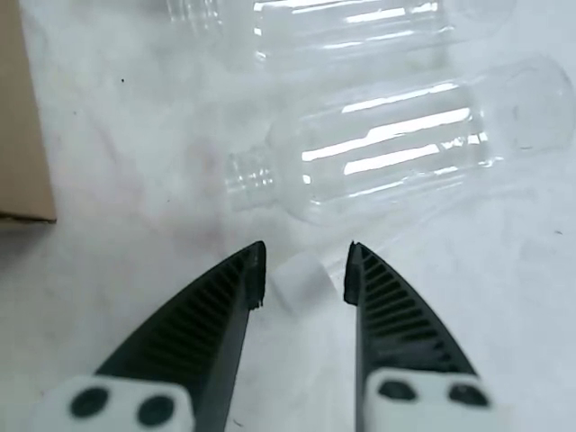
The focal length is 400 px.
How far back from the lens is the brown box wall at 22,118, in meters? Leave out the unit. 0.125
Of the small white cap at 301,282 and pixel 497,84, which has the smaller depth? small white cap at 301,282
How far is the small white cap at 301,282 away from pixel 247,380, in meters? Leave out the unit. 0.040
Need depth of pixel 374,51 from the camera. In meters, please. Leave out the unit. 0.173
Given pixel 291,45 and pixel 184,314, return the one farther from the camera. pixel 291,45
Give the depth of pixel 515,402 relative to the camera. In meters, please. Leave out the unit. 0.168
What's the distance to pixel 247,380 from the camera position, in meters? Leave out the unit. 0.147
